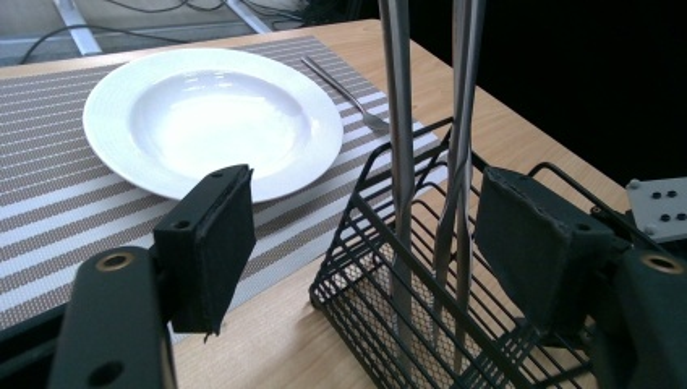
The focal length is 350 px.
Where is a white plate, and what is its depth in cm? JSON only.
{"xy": [193, 111], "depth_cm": 33.6}
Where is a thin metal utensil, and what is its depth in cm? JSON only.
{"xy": [465, 64], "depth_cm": 15.2}
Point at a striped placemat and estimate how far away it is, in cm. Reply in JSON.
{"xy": [76, 213], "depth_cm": 25.0}
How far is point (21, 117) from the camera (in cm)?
29.4
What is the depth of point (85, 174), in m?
0.272
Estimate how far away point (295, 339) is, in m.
0.229
